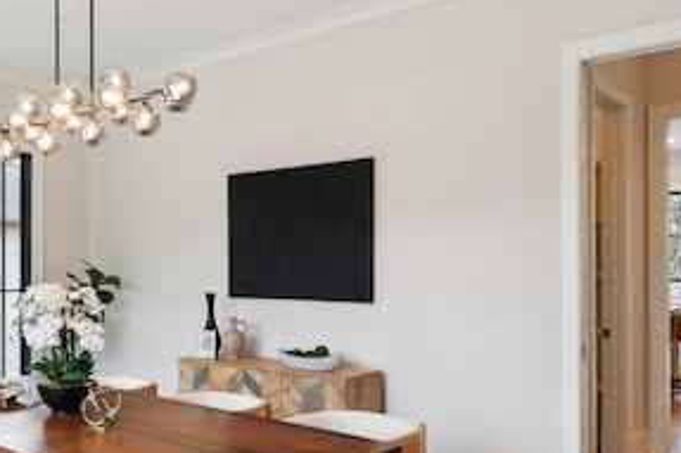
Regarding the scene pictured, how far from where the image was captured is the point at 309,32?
15.2 feet

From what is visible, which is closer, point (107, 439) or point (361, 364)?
point (107, 439)

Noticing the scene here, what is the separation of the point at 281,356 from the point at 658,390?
8.55 ft

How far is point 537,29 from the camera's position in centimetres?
383

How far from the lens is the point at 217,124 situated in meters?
5.09

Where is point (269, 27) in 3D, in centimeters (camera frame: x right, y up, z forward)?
(-49, 127, 466)

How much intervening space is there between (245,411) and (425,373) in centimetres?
128

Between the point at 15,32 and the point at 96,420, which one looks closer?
the point at 96,420

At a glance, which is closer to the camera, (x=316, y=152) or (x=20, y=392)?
(x=20, y=392)

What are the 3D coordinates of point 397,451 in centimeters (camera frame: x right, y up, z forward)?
(18, -76, 241)

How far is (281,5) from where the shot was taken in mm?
4293

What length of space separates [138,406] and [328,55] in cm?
255

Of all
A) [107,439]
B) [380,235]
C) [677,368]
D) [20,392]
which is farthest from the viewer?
[677,368]

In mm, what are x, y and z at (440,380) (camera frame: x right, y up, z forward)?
(520, -858, 4038)

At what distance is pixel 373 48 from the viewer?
14.3ft

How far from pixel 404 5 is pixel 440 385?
213 centimetres

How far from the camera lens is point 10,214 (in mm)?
5283

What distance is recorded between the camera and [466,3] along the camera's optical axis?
4.05m

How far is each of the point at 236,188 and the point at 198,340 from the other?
1.16 m

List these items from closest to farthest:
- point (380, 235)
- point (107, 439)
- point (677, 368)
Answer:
point (107, 439) → point (380, 235) → point (677, 368)

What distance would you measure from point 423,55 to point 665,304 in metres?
2.51

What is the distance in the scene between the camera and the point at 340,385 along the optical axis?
13.0 ft

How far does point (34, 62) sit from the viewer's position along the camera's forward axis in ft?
16.5
